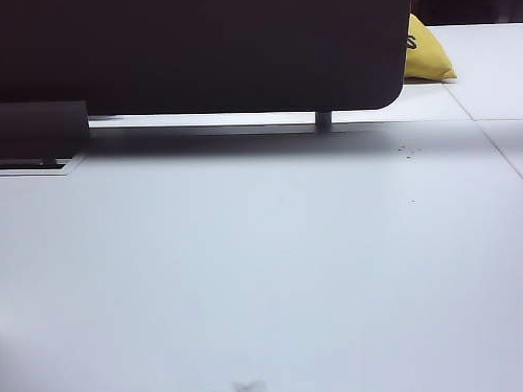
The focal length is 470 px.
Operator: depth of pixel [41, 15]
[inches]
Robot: 24.0 inches
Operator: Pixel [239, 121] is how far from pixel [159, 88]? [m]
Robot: 0.124 metres
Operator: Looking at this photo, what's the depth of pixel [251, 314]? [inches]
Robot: 13.2 inches
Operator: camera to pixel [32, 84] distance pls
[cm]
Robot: 65.4 centimetres
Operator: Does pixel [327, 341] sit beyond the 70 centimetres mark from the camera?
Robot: Nope
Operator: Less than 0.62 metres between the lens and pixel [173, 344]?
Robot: Yep
